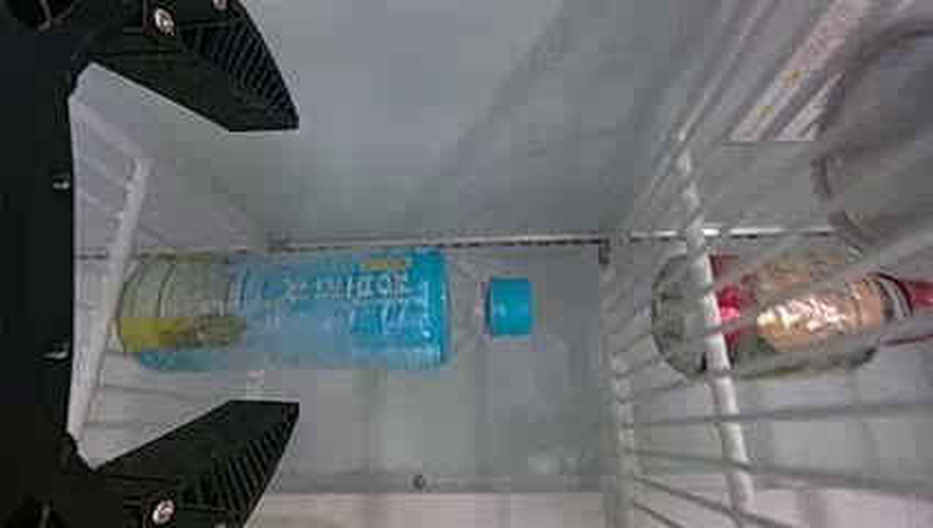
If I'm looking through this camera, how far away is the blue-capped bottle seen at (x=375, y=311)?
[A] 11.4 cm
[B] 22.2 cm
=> [B]
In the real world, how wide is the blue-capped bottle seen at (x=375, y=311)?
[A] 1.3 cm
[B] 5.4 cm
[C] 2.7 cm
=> [B]
